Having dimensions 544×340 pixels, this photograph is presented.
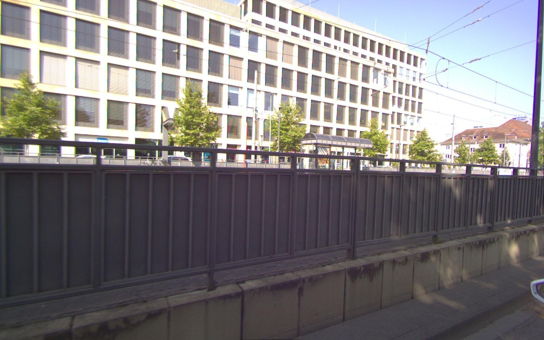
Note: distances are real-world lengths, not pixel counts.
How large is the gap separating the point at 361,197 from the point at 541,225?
14.2ft

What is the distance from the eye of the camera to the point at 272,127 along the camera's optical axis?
1290 inches

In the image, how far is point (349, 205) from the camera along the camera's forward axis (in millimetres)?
2689

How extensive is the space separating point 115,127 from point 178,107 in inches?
334

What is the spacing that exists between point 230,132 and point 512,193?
3454cm

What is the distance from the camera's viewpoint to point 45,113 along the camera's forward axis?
21866mm

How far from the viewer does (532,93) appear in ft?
17.2

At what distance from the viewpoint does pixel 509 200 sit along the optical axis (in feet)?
14.9

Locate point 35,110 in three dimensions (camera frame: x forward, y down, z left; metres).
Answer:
(20.64, -4.37, 17.64)

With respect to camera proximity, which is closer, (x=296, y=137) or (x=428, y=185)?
(x=428, y=185)

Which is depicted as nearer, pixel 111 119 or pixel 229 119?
pixel 111 119

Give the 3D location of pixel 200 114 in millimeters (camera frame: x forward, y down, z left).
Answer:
(26135, -5212, 6886)

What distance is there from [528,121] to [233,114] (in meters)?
34.2

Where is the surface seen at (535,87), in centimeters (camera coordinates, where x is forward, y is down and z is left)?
(520, -151, -487)

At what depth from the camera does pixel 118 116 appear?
30.5 metres

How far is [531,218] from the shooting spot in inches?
195

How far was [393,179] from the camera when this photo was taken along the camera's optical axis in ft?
63.9

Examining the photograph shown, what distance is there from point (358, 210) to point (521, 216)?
161 inches

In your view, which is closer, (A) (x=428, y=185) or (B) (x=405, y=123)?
(A) (x=428, y=185)

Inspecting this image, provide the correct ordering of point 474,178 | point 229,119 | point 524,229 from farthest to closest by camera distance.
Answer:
1. point 229,119
2. point 474,178
3. point 524,229

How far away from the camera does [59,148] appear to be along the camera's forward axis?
2795cm

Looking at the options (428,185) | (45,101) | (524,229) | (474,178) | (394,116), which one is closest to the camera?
(524,229)

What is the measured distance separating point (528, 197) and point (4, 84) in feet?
120
